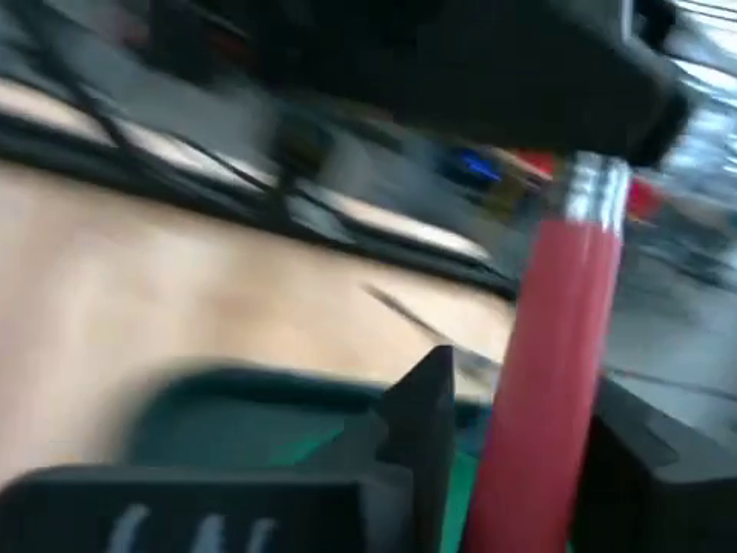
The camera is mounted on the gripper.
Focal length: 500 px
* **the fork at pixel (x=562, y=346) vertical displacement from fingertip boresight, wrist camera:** Up: 2.4 centimeters.
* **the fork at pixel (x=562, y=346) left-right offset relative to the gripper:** Right: 0.5 centimeters.
